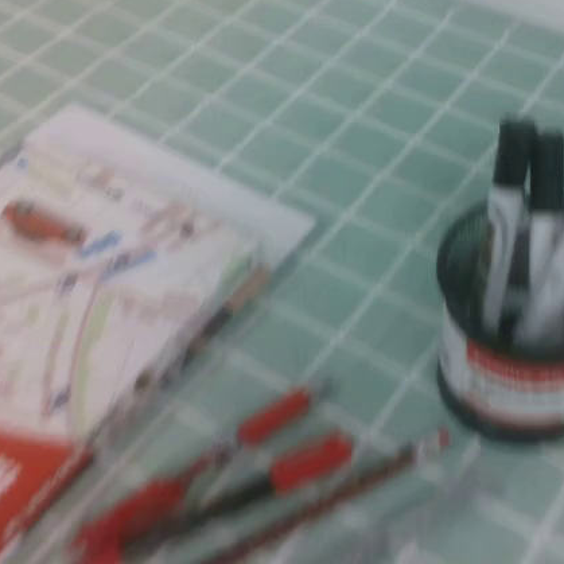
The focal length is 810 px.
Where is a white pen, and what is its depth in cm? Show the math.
Location: (518, 133)
Opposite edges: (486, 330), (519, 120)
Size in pixels = √((519 − 486)² + (330 − 120)²) = 213 px
True size ≈ 9.5 cm
Distance = focal length × true size ÷ size in pixels = 810 × 9.5 ÷ 213 = 36.1 cm
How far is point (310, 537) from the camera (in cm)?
38.6
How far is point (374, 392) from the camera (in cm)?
43.5
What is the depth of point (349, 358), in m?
0.45
